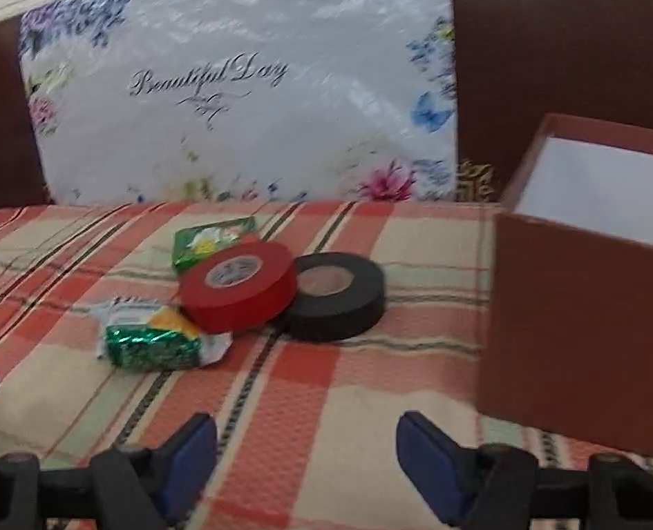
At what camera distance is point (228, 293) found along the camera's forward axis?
0.279 metres

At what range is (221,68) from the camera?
460 millimetres

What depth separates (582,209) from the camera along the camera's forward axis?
0.322 meters

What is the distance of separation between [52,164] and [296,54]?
0.323 metres

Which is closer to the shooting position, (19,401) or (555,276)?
(555,276)

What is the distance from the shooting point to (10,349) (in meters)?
0.290

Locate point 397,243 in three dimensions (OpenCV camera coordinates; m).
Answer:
(0.053, -0.016, 0.381)

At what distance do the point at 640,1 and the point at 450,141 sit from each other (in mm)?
230

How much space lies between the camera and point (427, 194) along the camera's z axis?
0.474 m

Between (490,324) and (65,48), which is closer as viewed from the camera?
(490,324)

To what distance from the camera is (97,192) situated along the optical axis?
1.815 ft

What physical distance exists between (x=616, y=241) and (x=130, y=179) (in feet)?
1.637

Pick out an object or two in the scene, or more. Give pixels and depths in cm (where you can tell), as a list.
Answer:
- green packet (210, 241)
- snack wrapper (153, 341): 24.8 cm

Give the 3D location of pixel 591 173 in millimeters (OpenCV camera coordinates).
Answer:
(176, -64, 308)

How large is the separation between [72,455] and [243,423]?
8.4cm

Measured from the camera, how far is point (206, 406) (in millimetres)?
237

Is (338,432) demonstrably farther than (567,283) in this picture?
Yes

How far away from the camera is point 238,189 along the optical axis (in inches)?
20.19
